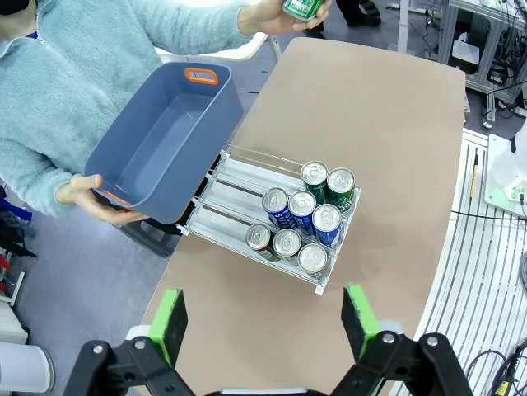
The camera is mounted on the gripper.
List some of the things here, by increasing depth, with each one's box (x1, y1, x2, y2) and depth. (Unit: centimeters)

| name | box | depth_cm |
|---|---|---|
| blue soda can | [313, 204, 342, 249] | 51.2 |
| blue soda can | [289, 191, 316, 236] | 53.5 |
| blue soda can | [262, 187, 297, 229] | 55.3 |
| white metal rack | [181, 146, 361, 295] | 73.1 |

